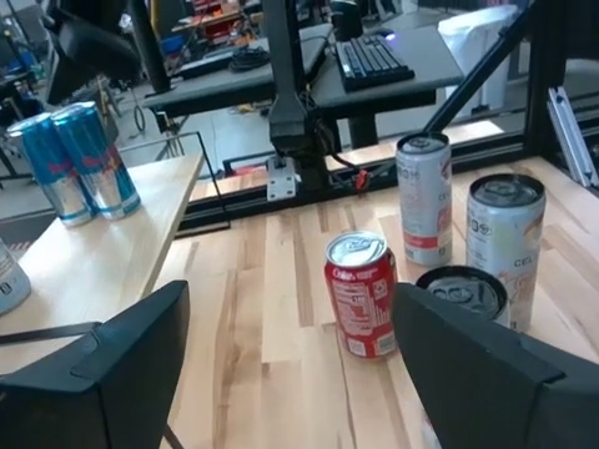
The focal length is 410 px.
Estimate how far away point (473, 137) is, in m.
0.734
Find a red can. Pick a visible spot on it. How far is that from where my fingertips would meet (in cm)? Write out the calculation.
Where the fingertips would meet: at (291, 298), depth ≈ 11.0 cm
Red can: at (360, 297), depth ≈ 36.3 cm
Ahead = object depth - fingertip depth = 36.3 - 11.0 = 25.3 cm
Right of the fingertips ≈ 8.5 cm
Down from the fingertips ≈ 4.3 cm
Distance = sqrt(ahead^2 + right^2 + down^2) = sqrt(25.3^2 + 8.5^2 + 4.3^2) = 27.0 cm
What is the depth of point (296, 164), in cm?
69.3
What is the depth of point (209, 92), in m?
1.036
